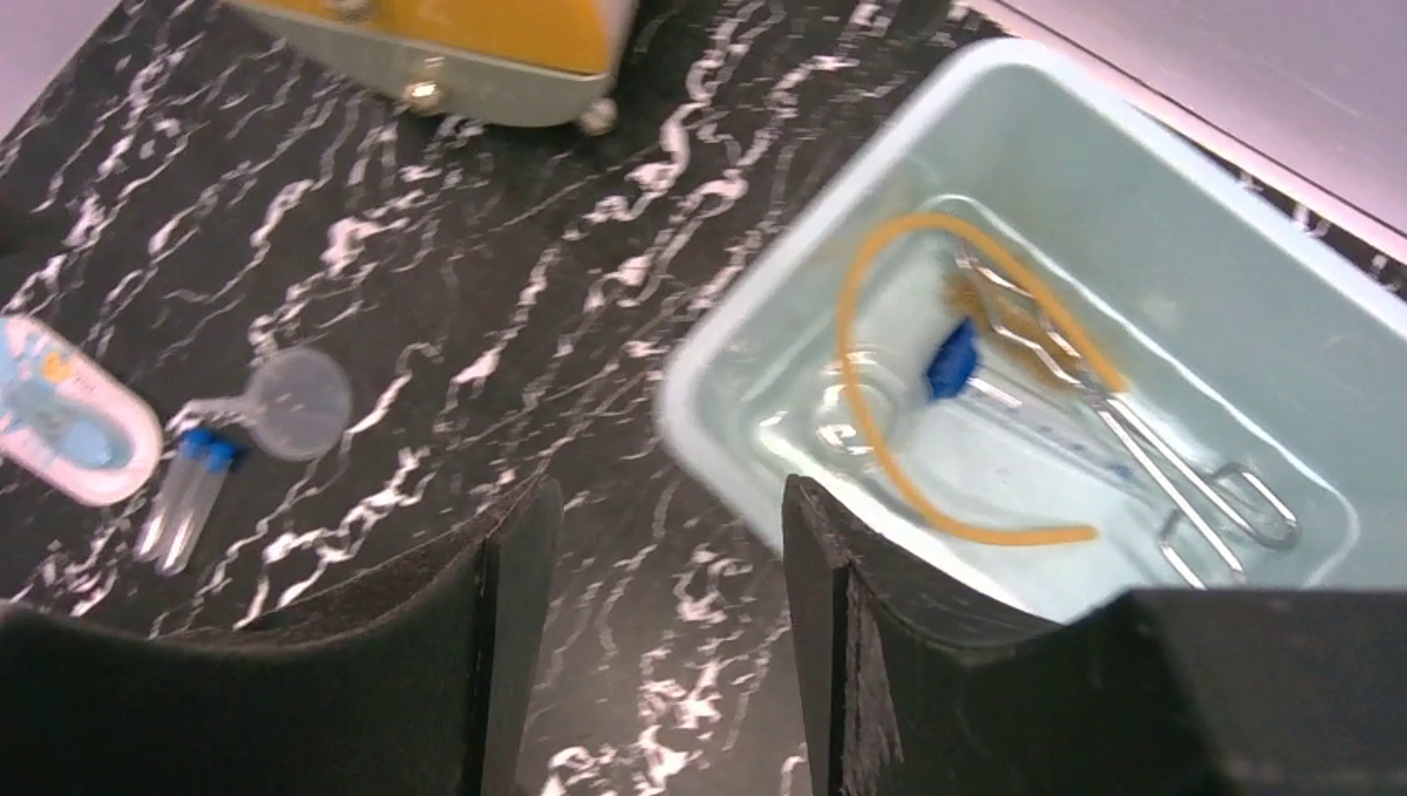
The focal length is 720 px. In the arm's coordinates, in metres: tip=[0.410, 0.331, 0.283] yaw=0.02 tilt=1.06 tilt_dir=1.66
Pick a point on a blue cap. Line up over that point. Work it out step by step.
Blue cap: pixel (949, 372)
Where the gripper would land: (744, 522)
Error right in the picture ≈ 0.106 m
Error up in the picture ≈ 0.071 m
Picture right, in the arm's axes = (cos(yaw), sin(yaw)) = (cos(0.02), sin(0.02)) = (1.000, 0.020)
Picture up, in the arm's axes = (-sin(yaw), cos(yaw)) = (-0.020, 1.000)
Move = error right × picture right + error up × picture up = 0.106 × (1.000, 0.020) + 0.071 × (-0.020, 1.000) = (0.105, 0.073) m
New position = tip + move = (0.410, 0.331) + (0.105, 0.073) = (0.515, 0.404) m
Length of the move = √(0.105² + 0.073²) = 0.128 m
Lined up before moving (within 0.02 m)? 0.128 ≥ 0.02, so no
